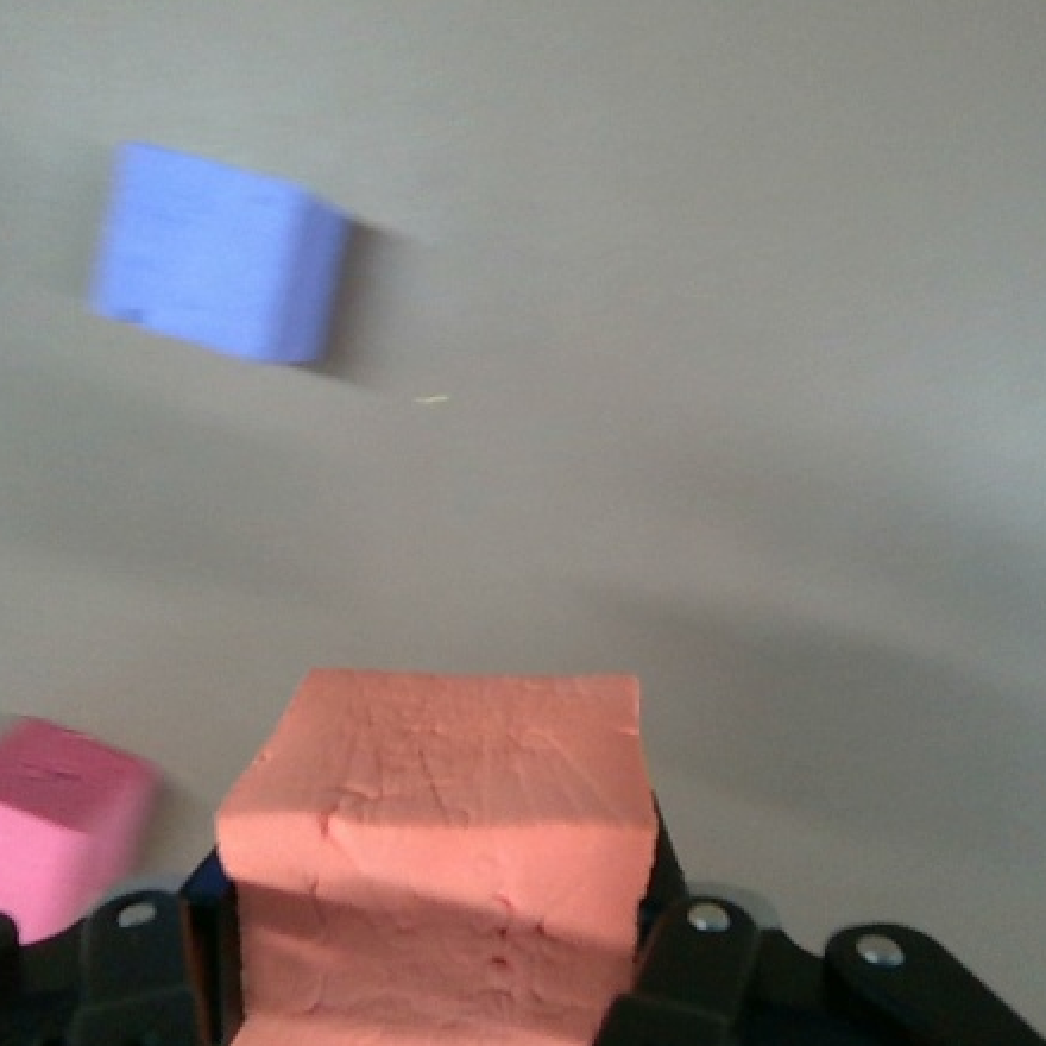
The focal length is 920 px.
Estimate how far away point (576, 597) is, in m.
0.372
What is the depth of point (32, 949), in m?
0.114
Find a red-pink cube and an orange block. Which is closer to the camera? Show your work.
Red-pink cube: pixel (34, 821), depth ≈ 34.9 cm
Orange block: pixel (436, 840), depth ≈ 12.1 cm
Compare the depths: 12.1 < 34.9
Closer: orange block
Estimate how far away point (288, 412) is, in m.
0.368
